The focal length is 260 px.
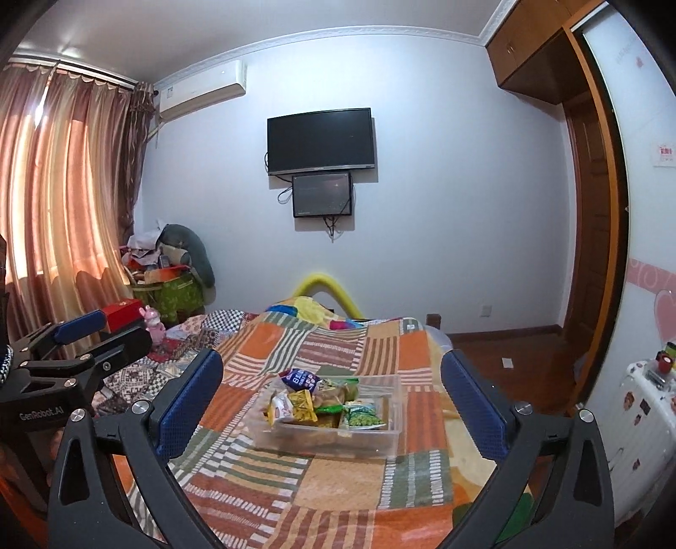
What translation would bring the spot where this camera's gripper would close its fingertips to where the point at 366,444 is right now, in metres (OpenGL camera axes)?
(0.053, -0.212, -0.208)

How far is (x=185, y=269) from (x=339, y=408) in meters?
1.773

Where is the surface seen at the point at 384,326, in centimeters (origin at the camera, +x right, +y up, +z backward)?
(20.1, -17.1, -94.2)

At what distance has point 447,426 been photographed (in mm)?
371

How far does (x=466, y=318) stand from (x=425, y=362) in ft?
4.280

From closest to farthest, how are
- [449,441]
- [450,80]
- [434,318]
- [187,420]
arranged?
[187,420] → [449,441] → [434,318] → [450,80]

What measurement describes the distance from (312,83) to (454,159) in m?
1.151

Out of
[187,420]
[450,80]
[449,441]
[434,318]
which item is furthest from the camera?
[450,80]

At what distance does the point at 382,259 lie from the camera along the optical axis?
1.755 m

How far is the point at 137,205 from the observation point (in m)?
1.844

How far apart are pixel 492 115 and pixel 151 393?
253.4 cm

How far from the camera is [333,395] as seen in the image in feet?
1.319

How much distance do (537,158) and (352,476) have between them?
7.413ft

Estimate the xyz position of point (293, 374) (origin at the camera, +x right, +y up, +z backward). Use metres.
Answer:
(-0.066, -0.173, -0.454)

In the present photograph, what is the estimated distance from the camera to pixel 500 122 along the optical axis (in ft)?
4.493

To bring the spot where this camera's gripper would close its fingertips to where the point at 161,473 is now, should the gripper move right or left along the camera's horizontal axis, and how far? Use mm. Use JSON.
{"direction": "left", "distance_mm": 45}

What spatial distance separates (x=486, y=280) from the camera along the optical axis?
1.677m

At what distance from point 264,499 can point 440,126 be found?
6.638 feet

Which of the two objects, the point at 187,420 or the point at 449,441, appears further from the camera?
the point at 449,441

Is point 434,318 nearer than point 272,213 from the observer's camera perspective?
Yes

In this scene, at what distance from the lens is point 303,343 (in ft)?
2.830

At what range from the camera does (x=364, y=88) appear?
146.9 cm

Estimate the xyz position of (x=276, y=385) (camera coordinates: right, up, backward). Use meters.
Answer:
(-0.109, -0.213, -0.490)

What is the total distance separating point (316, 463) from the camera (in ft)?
1.125

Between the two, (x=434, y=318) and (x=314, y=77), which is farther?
(x=314, y=77)

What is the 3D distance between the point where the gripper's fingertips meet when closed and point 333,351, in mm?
724

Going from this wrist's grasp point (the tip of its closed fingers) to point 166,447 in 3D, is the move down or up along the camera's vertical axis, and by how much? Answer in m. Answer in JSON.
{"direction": "down", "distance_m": 0.019}
